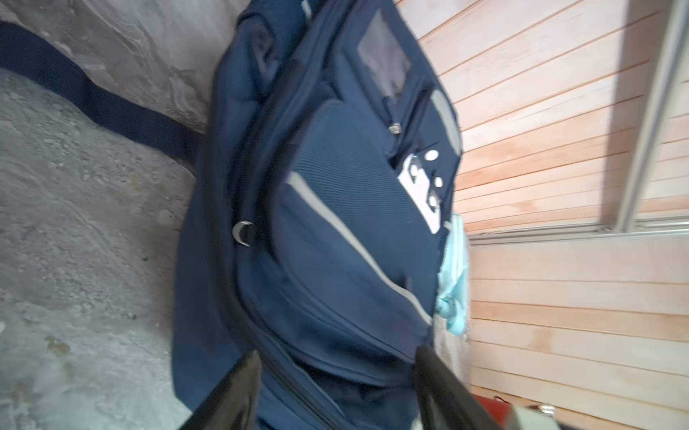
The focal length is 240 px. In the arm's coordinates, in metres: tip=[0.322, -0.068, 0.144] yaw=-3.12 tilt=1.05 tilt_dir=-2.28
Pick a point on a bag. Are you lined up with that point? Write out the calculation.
Bag: pixel (336, 242)
Spot straight below the gripper: (198, 325)
Error right in the picture ≈ 0.047 m
Error up in the picture ≈ 0.054 m
Picture right, in the arm's axes = (cos(yaw), sin(yaw)) = (cos(-3.12), sin(-3.12)) = (-1.000, -0.022)
Picture up, in the arm's axes = (-sin(yaw), cos(yaw)) = (0.022, -1.000)
Move = error right · picture right + error up · picture up = 0.047 · (-1.000, -0.022) + 0.054 · (0.022, -1.000) = (-0.046, -0.055) m
Target = tip + move = (0.322, -0.068) + (-0.046, -0.055) = (0.276, -0.123) m
Distance to move = √((-0.046)² + (-0.055)²) = 0.072 m
Lined up (within 0.02 m)? 0.072 ≥ 0.02, so no
